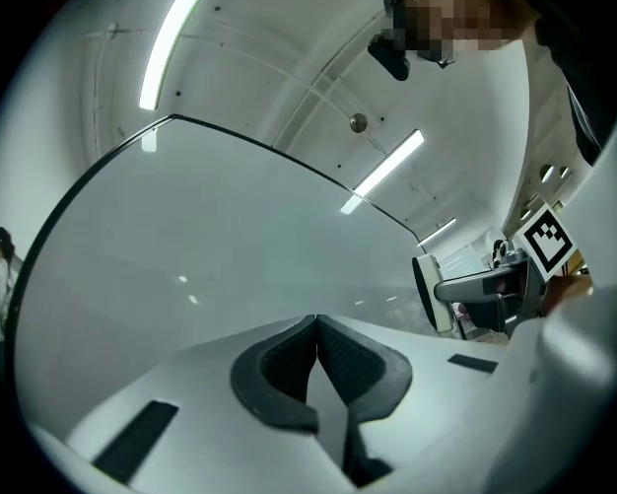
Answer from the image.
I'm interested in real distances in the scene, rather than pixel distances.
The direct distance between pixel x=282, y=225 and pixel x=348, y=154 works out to 271 centimetres.
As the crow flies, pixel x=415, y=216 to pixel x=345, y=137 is 356 centimetres.
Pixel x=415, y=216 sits 407 centimetres from the camera.
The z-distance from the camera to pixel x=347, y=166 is 250 centimetres.
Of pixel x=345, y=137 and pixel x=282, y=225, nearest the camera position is pixel x=282, y=225.
